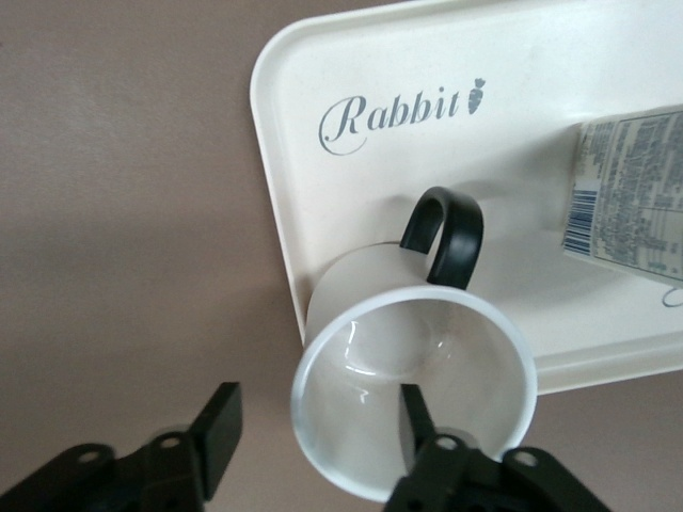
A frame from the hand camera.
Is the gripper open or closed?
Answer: Open
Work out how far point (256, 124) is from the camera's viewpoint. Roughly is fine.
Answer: 198mm
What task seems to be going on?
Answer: Moving a mug onto or off a tray
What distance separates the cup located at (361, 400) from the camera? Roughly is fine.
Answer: 226mm
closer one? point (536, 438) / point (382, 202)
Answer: point (382, 202)
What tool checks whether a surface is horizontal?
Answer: A spirit level
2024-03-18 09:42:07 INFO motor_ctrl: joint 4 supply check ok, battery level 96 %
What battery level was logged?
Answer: 96 %
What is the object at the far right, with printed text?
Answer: A white container with a barcode label
